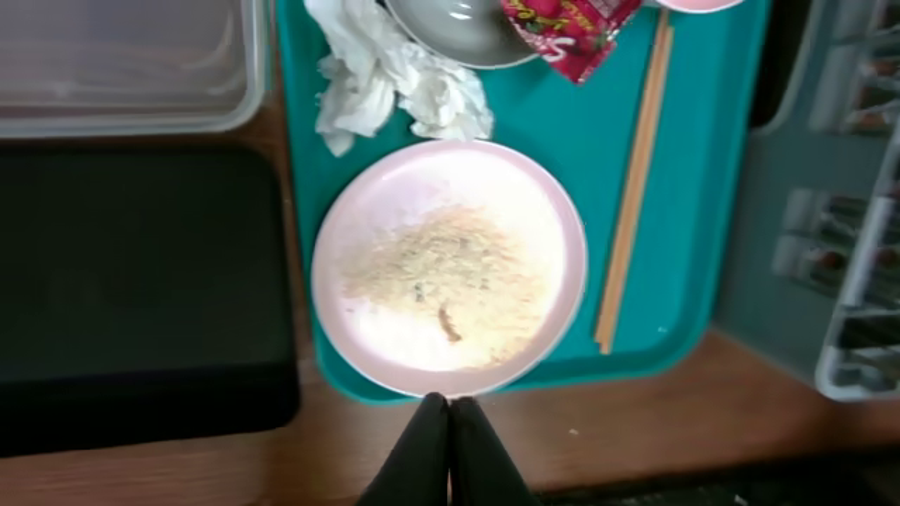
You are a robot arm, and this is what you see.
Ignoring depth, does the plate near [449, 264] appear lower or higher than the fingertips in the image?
The plate near [449, 264] is higher in the image.

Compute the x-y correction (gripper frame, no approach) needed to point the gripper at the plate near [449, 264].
Move the gripper 0.1 cm left and 7.3 cm down.

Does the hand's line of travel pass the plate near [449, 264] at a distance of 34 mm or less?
no

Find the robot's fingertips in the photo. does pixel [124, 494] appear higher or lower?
In the photo, pixel [124, 494] appears lower than the robot's fingertips.

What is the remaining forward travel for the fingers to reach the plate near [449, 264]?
About 20.9 cm along the axis.

